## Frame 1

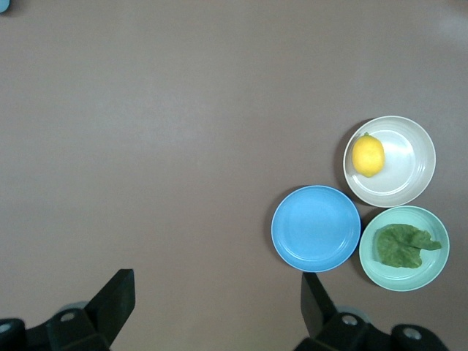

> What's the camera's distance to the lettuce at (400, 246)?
about 632 mm
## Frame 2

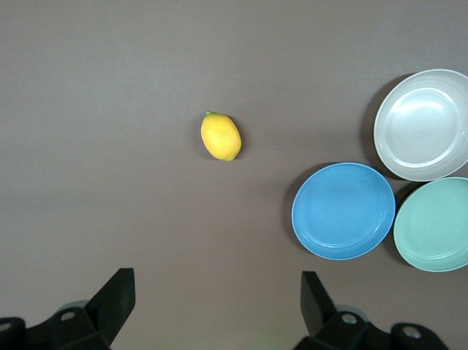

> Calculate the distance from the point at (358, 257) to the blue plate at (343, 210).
about 114 mm
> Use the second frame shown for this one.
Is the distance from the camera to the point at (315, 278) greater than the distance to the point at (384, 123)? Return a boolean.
false
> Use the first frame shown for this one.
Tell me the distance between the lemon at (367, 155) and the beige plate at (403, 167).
about 111 mm
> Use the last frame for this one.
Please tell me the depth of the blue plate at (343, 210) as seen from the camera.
about 556 mm
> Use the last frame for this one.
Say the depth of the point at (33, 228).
about 577 mm
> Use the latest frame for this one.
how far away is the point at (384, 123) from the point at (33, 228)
about 716 mm
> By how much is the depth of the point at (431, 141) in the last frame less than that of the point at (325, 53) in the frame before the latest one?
94 mm
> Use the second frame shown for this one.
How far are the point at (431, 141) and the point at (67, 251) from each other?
about 750 mm
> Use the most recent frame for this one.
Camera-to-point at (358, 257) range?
about 584 mm
